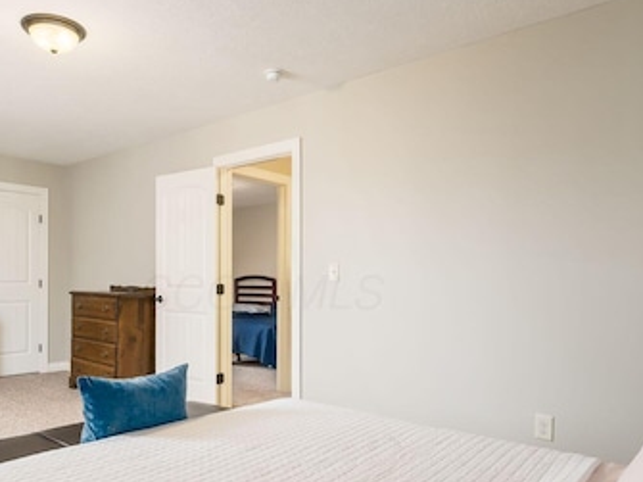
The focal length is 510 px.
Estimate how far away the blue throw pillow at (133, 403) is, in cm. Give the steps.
Opposite edges: (82, 409), (187, 397)
Actual span ≈ 36.9 cm
Span in the image = √((187 − 82)² + (409 − 397)²) = 106 px
Distance from the camera = focal length × actual span / span in the image = 510 × 36.9 / 106 = 177.5 cm
